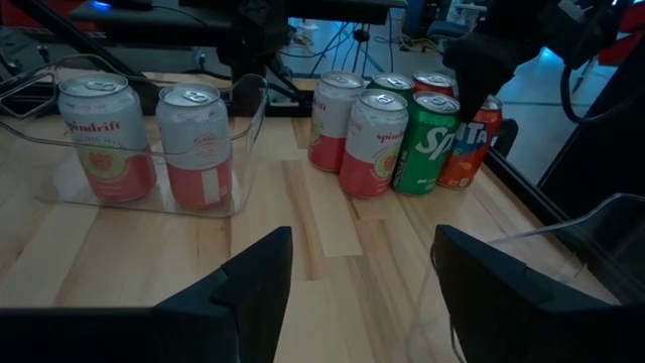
Question: If the gripper were lined up over the white can at (191, 107) but meant to reach the red can at (478, 131), which way should it shift in the image, right or left?
(A) left
(B) right
Answer: (B)

Question: In a horizontally flipped copy of this photo, is the white can at (191, 107) to the right or left of the green can at (433, 124)?
(A) left
(B) right
Answer: (B)

Question: Which edge of the photo, left or right, is the red can at (478, 131) nearer to?
(A) left
(B) right
Answer: (B)

Question: Which side, right or left, should the arm veer to avoid clipping the green can at (433, 124)?
(A) right
(B) left
Answer: (B)

